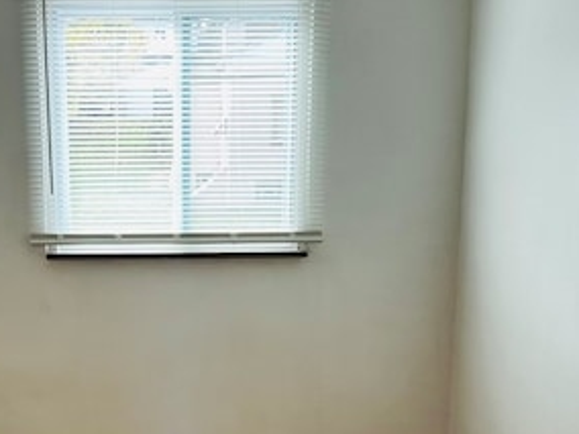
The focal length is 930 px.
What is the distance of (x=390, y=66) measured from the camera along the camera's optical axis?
3.55 m

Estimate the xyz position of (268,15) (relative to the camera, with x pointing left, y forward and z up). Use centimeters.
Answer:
(8, 343, 71)

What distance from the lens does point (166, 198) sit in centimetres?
343

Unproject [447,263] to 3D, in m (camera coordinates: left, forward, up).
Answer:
(-0.60, 3.66, -0.18)

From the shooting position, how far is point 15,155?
336 centimetres

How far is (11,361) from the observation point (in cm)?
346

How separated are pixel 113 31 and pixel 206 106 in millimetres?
425

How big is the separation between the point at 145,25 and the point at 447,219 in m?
1.33

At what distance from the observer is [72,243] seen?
11.2 feet

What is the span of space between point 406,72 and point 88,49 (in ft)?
3.79

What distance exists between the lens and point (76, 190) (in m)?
3.38

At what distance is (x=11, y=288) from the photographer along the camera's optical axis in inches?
135

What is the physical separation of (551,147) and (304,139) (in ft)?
3.11

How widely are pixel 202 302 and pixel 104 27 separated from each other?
1.07 metres

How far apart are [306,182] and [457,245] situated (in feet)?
2.09

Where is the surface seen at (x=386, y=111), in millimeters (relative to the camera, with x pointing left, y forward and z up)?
(-346, 3561, 382)

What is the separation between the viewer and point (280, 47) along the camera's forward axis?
11.3 feet

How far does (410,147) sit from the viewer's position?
3.59 metres
